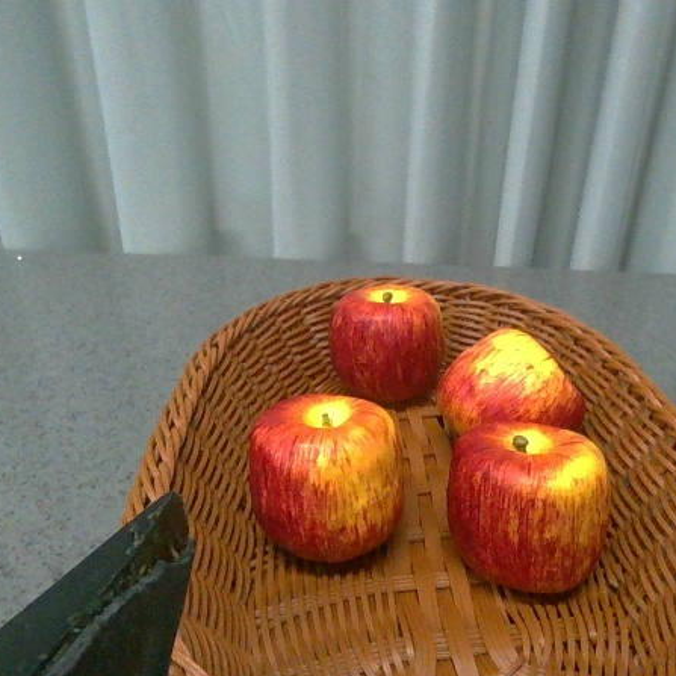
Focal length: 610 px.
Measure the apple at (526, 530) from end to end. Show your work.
Physical size ≈ 7.0 cm
Endpoints: (522, 590), (534, 425)
Apparent size = √((534 − 522)² + (590 − 425)²) = 165 px
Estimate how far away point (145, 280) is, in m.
0.593
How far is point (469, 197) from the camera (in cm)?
65.7
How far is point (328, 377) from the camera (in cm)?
40.5
